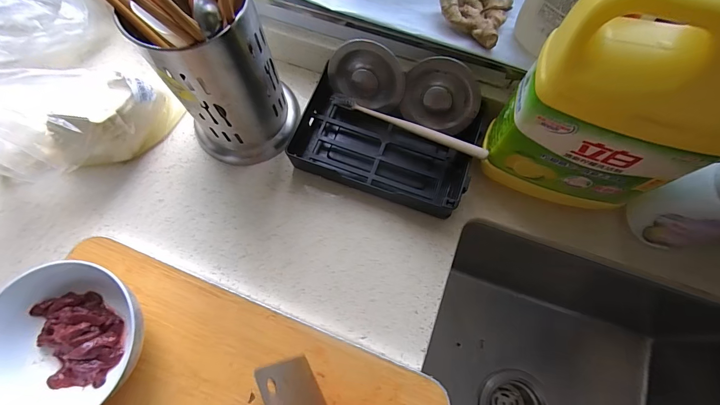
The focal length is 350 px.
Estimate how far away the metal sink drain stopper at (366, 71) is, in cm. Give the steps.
Opposite edges: (327, 75), (404, 75)
Actual size ≈ 8.1 cm
Size in pixels = 404 − 327 = 77 px
Distance from the camera = focal length × actual size ÷ size in pixels = 350 × 8.1 ÷ 77 = 36.8 cm
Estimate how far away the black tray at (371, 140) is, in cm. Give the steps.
Opposite edges: (304, 109), (470, 165)
Actual size ≈ 19.0 cm
Size in pixels = √((470 − 304)² + (165 − 109)²) = 175 px
Distance from the camera = focal length × actual size ÷ size in pixels = 350 × 19.0 ÷ 175 = 38.0 cm
